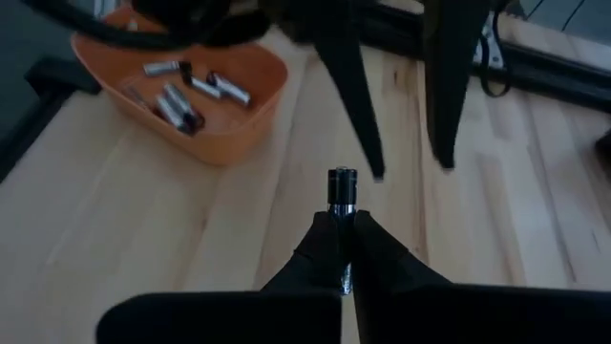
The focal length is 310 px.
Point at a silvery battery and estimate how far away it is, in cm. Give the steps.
Pixel: (158, 68)
Opposite edges: (144, 70), (178, 66)
Size in the image = √((178 − 144)² + (70 − 66)²) = 34 px
Actual size ≈ 3.1 cm
Depth = focal length × actual size / size in the image = 310 × 3.1 / 34 = 28.3 cm
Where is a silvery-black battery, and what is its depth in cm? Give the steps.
Pixel: (215, 79)
Opposite edges: (208, 74), (249, 101)
Size in the image = √((249 − 208)² + (101 − 74)²) = 49 px
Actual size ≈ 4.8 cm
Depth = focal length × actual size / size in the image = 310 × 4.8 / 49 = 30.4 cm
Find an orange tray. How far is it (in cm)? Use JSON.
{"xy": [215, 143], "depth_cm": 23.3}
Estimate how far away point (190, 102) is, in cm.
28.8
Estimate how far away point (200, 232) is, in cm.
23.7
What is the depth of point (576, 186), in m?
0.344
